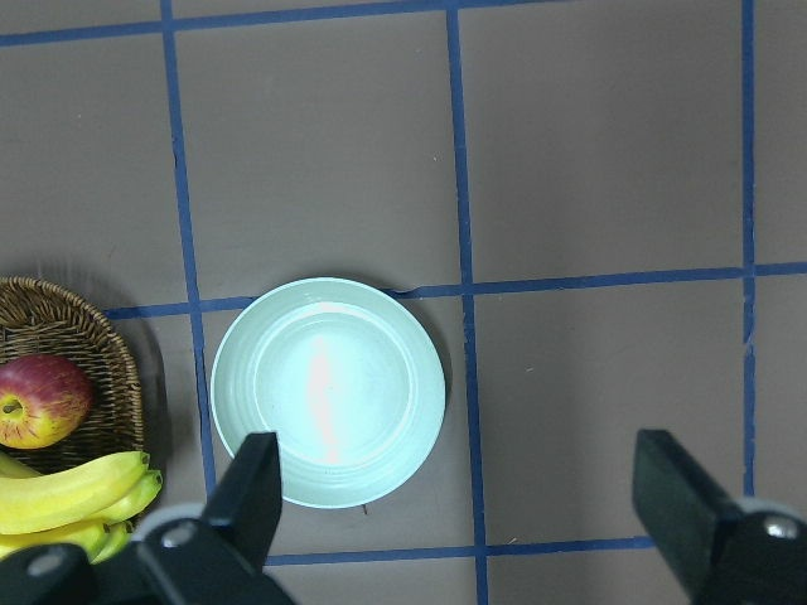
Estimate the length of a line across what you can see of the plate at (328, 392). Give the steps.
Physical size ≈ 19.9 cm
Edges: (238, 316), (421, 466)
Size in pixels = sqrt((421 - 238)^2 + (466 - 316)^2) = 237 px
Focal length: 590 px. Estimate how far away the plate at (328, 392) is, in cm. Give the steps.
Distance = focal length * physical size / size in pixels = 590 * 19.9 / 237 = 49.5 cm
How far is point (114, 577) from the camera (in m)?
0.10
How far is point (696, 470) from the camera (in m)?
0.12
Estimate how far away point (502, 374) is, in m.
0.51
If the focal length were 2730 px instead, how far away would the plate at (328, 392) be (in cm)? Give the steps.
Distance = focal length * physical size / size in pixels = 2730 * 19.9 / 237 = 229.2 cm
